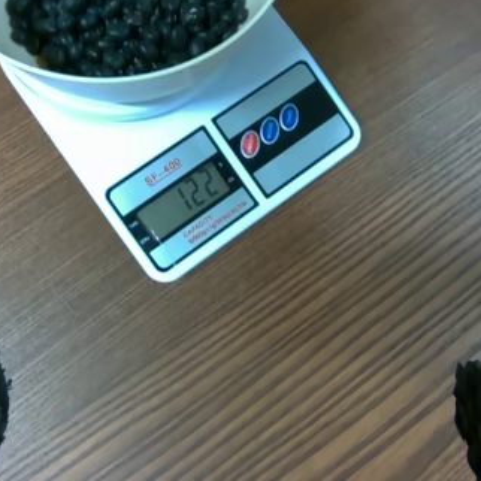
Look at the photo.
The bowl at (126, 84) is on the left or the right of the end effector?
left
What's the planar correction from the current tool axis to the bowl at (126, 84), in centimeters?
4.7 left and 3.3 up
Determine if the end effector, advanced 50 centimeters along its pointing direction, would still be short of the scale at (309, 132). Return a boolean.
false
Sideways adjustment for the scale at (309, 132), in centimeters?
3.9 right
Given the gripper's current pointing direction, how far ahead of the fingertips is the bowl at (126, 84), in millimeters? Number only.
129
